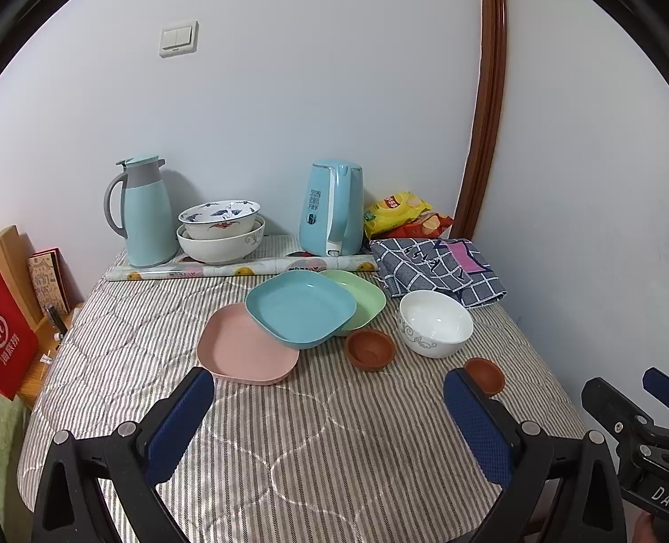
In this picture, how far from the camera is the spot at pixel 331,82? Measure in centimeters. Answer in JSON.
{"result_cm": 54.1}
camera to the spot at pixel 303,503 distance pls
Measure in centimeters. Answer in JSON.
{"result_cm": 20.3}
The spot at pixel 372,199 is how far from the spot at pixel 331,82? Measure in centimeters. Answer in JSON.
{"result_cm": 32.9}
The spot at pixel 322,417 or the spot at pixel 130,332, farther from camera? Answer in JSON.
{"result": "spot at pixel 130,332"}
